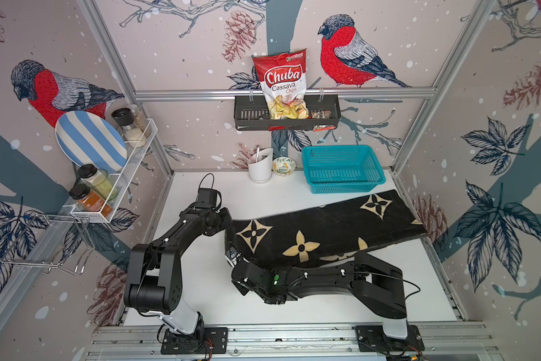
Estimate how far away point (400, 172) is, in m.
1.268
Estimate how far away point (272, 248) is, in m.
0.937
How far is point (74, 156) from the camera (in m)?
0.669
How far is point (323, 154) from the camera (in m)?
1.223
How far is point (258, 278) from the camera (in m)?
0.620
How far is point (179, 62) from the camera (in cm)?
88.3
